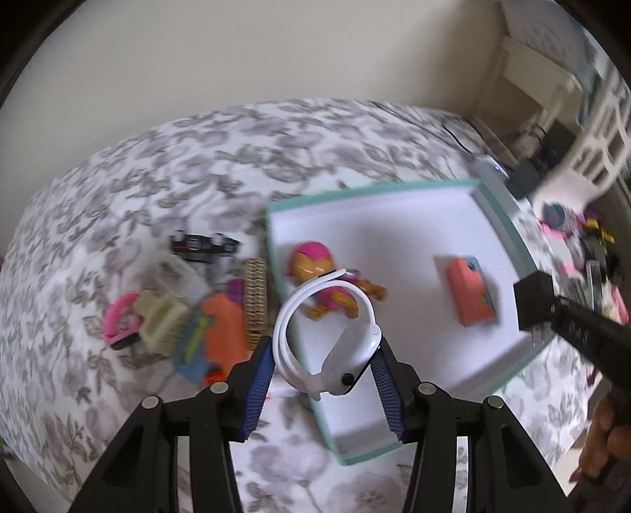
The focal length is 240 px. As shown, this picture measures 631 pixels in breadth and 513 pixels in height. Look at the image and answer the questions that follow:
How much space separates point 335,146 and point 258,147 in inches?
4.33

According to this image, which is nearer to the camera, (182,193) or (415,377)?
(415,377)

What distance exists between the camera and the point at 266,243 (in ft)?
0.778

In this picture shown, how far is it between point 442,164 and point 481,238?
0.455 ft

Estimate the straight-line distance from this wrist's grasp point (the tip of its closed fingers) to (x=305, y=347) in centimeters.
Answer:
7.1

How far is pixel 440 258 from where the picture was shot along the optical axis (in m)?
0.239

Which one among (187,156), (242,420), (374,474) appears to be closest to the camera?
(242,420)

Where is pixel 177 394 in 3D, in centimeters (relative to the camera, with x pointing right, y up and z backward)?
(-12.6, -10.4, -17.1)

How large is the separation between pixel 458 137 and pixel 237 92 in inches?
17.50

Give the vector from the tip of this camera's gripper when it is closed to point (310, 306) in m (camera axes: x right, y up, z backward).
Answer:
(-0.007, 0.010, -0.077)

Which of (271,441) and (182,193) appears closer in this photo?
(271,441)

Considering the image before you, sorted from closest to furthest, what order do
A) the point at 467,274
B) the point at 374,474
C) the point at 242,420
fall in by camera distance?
the point at 242,420, the point at 374,474, the point at 467,274

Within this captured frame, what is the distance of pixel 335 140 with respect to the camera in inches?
12.41

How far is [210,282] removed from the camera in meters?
0.217

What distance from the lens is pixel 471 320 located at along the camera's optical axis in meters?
0.193

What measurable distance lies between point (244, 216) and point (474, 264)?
251 mm

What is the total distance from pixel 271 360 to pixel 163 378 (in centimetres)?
14.6

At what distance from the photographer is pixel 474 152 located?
35.1cm

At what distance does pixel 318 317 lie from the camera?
7.74 inches

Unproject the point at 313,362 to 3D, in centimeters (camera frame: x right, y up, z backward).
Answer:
(-0.5, -7.0, -19.1)

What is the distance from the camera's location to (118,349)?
0.176 metres

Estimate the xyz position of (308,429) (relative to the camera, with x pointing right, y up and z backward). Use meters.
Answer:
(-0.009, -0.122, -0.169)

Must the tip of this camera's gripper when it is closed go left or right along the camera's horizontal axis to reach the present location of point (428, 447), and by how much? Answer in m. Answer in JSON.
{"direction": "right", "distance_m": 0.030}

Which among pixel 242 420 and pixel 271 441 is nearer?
pixel 242 420

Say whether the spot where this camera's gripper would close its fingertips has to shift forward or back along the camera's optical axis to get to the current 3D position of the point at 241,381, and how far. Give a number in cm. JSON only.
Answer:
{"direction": "back", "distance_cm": 5.0}

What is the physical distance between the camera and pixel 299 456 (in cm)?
15.8

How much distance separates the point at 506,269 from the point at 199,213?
38.1 centimetres
